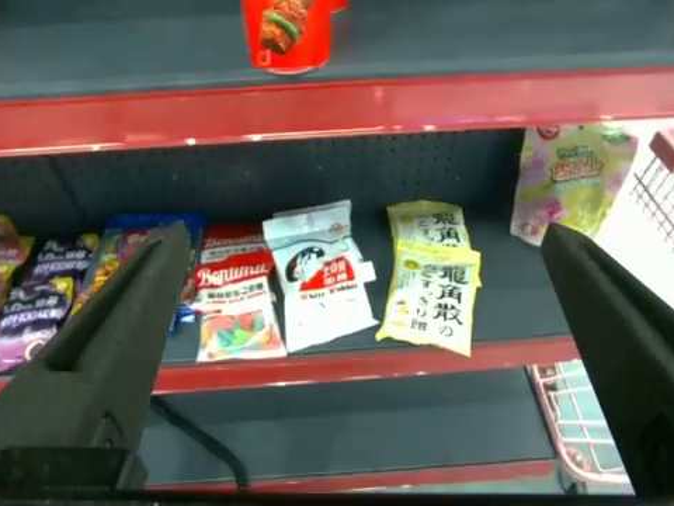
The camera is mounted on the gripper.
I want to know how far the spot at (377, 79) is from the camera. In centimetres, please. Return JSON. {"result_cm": 35.3}
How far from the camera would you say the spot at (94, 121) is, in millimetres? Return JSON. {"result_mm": 347}
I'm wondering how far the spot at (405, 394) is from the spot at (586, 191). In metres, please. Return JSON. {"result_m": 0.563}
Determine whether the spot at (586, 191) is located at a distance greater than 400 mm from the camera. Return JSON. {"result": true}
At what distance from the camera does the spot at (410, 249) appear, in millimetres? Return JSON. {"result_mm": 765}
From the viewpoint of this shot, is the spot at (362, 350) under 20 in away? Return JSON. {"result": false}
